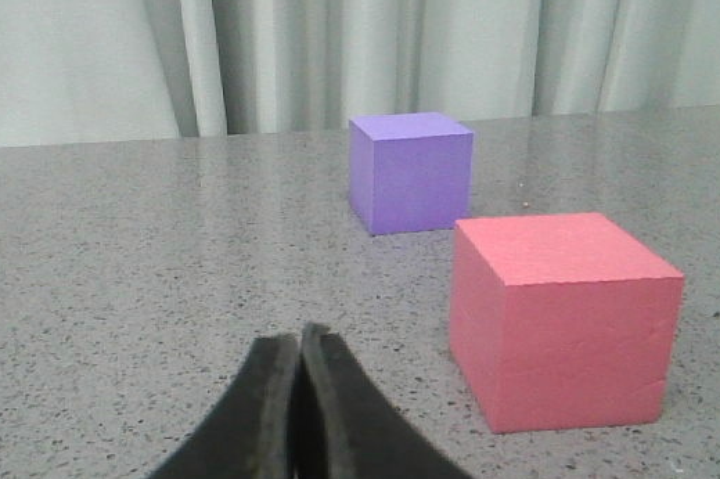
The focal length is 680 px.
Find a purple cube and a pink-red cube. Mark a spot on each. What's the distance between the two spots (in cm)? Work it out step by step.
Purple cube: pixel (409, 170), depth ~ 39.8 cm
Pink-red cube: pixel (561, 320), depth ~ 22.6 cm
Gap in the image plane ~ 6.6 cm
Depth gap = 39.8 - 22.6 = 17.2 cm
Distance = sqrt(gap in the image plane**2 + depth gap**2) = sqrt(6.6**2 + 17.2**2) = 18.4 cm
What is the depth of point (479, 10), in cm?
64.7
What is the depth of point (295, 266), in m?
0.373
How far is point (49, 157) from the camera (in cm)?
59.2
